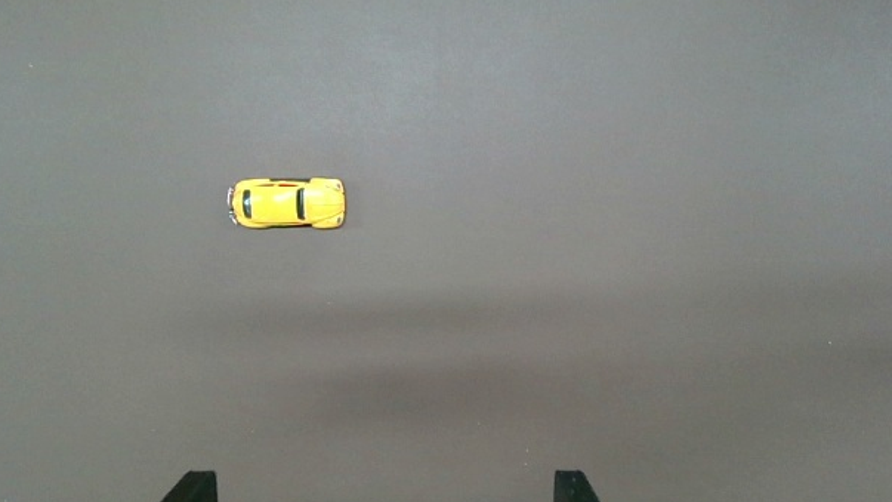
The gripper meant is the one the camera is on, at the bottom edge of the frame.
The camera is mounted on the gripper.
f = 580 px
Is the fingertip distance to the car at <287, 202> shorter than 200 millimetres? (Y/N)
N
